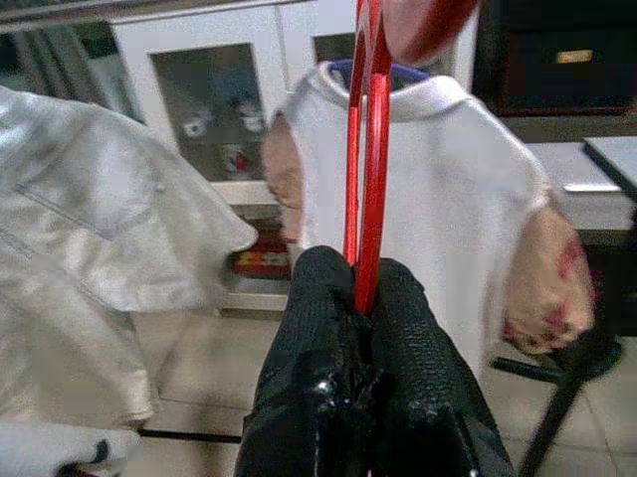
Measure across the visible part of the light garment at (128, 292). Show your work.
True span ≈ 47.5 cm
Opposite edges: (128, 119), (128, 421)
Span in pixels = 421 - 119 = 302 px
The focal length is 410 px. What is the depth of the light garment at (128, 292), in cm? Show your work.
Depth = focal length · true span / span in pixels = 410 · 47.5 / 302 = 64.5 cm
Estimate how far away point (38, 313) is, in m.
0.542
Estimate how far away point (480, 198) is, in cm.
37.6
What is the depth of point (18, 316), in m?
0.522
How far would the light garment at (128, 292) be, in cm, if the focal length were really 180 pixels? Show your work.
Depth = focal length · true span / span in pixels = 180 · 47.5 / 302 = 28.3 cm
